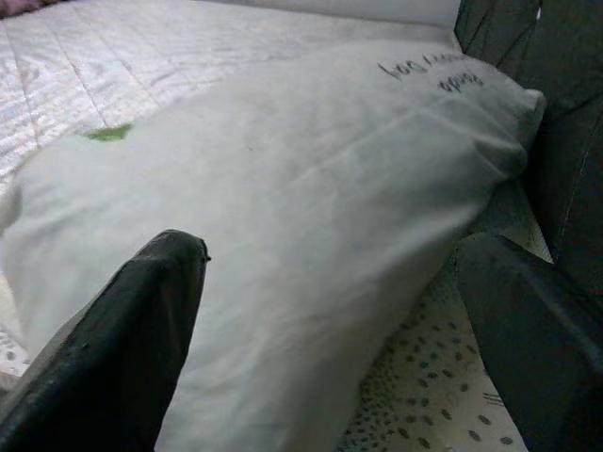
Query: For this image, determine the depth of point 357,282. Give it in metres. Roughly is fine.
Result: 0.22 metres
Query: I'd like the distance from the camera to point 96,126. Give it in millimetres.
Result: 613 millimetres
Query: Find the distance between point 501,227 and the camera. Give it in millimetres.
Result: 458 millimetres
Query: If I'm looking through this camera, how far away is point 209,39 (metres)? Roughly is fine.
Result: 1.01 metres
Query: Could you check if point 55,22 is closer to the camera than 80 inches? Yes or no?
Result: yes
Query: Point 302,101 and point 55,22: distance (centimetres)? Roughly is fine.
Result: 108 centimetres
